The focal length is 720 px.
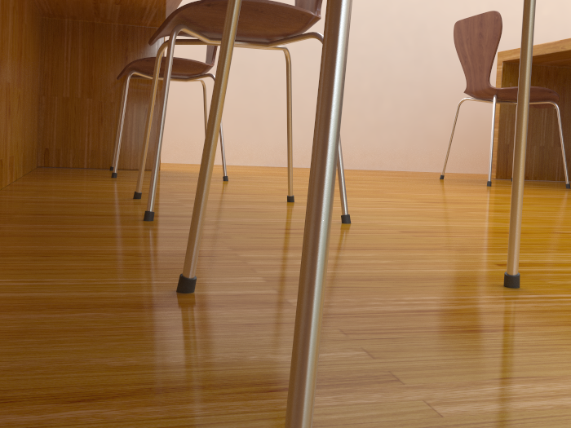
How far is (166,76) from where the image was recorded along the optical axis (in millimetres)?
1270

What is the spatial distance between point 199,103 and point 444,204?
78.7 inches

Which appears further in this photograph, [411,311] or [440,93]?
[440,93]

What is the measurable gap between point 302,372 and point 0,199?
1328 mm

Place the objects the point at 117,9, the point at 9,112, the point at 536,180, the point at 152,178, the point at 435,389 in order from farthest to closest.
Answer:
the point at 536,180
the point at 117,9
the point at 9,112
the point at 152,178
the point at 435,389

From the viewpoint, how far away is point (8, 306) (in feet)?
2.05

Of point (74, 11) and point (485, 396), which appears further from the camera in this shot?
point (74, 11)

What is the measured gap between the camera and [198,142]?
143 inches

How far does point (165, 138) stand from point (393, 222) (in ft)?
7.75

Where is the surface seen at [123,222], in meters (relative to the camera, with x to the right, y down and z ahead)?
(-0.27, 0.01, 1.22)

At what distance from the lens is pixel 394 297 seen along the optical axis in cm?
72

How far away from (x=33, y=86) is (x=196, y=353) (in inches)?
85.0

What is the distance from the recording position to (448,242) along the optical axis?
1.14 meters

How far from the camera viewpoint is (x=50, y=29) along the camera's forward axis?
2.68m

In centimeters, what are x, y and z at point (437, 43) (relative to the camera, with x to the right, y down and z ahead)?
(83, -93, 388)

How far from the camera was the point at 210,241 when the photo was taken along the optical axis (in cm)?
104

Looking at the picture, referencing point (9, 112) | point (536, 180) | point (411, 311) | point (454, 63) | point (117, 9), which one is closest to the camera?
point (411, 311)

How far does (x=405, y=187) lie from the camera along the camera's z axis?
247 centimetres

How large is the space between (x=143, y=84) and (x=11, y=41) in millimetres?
992

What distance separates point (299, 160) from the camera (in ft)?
12.3

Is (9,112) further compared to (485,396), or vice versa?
(9,112)

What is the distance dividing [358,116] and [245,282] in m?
3.14

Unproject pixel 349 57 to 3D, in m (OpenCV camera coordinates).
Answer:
(0.34, -0.83, 3.77)
